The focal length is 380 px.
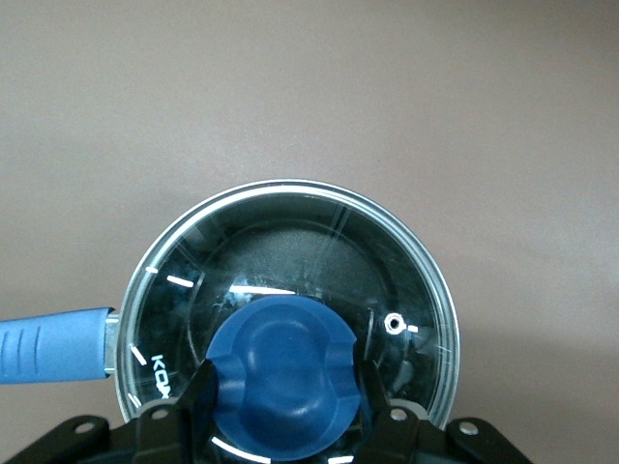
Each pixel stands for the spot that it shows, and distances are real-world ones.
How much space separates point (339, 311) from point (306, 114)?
0.504ft

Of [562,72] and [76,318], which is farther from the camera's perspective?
[562,72]

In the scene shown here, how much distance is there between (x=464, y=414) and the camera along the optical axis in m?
0.28

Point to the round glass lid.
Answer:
(388, 262)

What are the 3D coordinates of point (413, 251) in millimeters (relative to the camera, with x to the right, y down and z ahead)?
(51, 8, 189)

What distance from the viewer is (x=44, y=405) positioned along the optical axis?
27.0 cm

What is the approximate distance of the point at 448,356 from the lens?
0.613 ft

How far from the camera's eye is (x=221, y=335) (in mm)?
144

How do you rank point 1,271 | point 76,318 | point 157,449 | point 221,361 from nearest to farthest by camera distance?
point 157,449 → point 221,361 → point 76,318 → point 1,271

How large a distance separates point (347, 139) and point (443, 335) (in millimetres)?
157

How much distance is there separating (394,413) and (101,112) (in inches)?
11.08

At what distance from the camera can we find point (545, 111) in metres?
0.28

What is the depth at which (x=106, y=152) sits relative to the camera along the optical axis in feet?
0.90

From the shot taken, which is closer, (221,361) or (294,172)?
(221,361)

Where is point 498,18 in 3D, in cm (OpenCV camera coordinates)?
(14.2, -16.6, 28.3)

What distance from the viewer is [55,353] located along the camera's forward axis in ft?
0.61

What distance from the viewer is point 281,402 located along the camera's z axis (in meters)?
0.14

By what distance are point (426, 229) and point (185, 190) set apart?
7.12 inches
